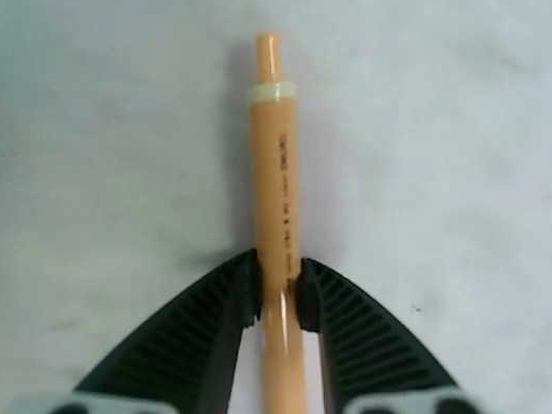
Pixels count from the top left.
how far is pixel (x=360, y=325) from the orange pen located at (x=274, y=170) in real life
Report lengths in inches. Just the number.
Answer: 1.8
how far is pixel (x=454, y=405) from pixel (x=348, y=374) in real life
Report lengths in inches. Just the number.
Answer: 0.8
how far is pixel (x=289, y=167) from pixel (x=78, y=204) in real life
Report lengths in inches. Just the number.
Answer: 2.2
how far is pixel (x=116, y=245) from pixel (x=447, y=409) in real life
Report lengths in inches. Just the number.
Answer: 3.6
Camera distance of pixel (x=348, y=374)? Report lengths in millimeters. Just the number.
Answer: 90
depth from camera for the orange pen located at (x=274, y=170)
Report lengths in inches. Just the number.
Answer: 4.8
